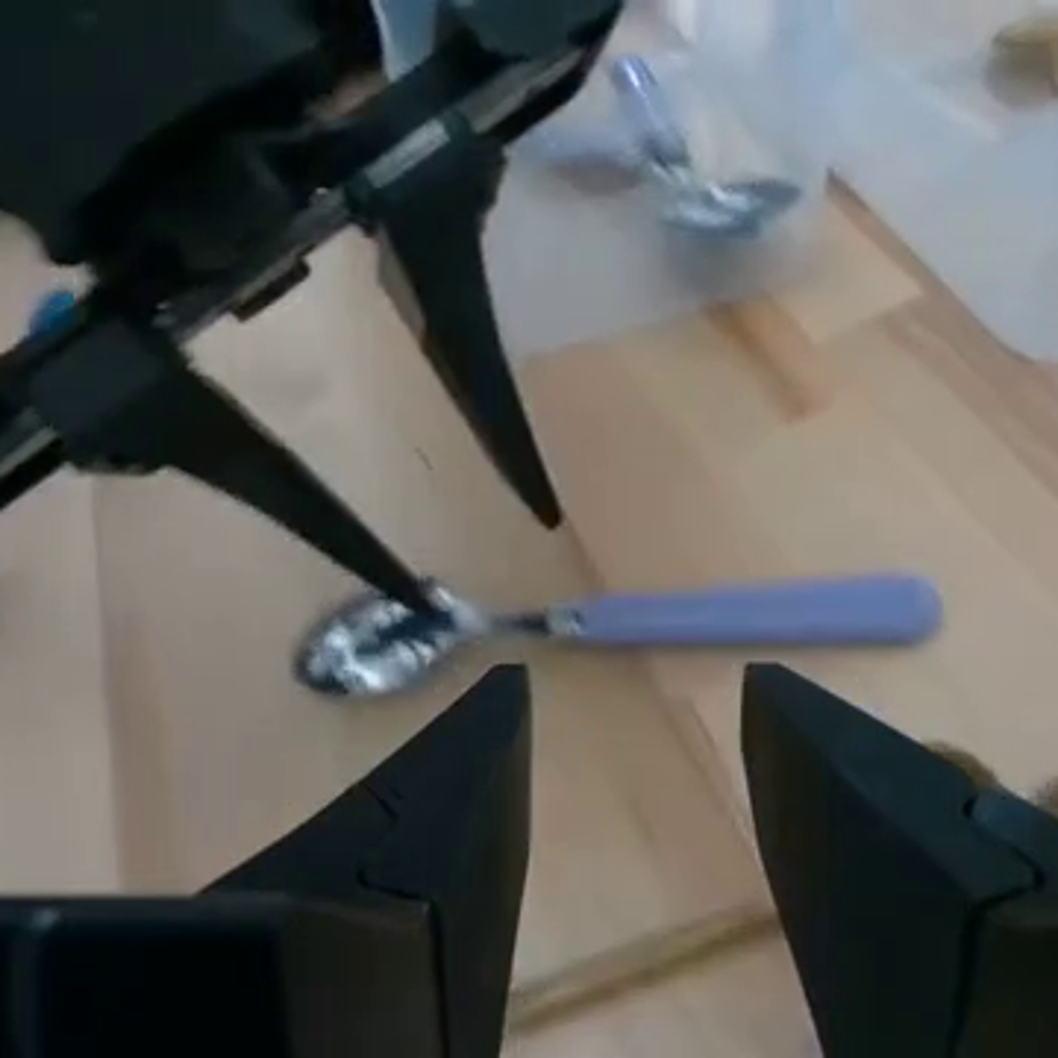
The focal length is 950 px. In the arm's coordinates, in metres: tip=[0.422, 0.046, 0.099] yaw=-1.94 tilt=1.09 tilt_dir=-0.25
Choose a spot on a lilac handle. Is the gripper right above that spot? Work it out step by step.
Lilac handle: at (877, 606)
Where the gripper would land: (732, 980)
Offset right in the image ≈ 0.044 m
Offset up in the image ≈ 0.083 m
Image right, in the arm's axes = (cos(yaw), sin(yaw)) = (cos(-1.94), sin(-1.94)) = (-0.361, -0.933)
Image up, in the arm's axes = (-sin(yaw), cos(yaw)) = (0.933, -0.361)
Move = offset right * image right + offset up * image up = 0.044 * (-0.361, -0.933) + 0.083 * (0.933, -0.361) = (0.062, -0.071) m
New position = tip + move = (0.422, 0.046) + (0.062, -0.071) = (0.484, -0.025) m
Distance to move = sqrt(0.062^2 + (-0.071)^2) = 0.094 m
Lined up (within 0.02 m)? 0.094 >= 0.02, so no
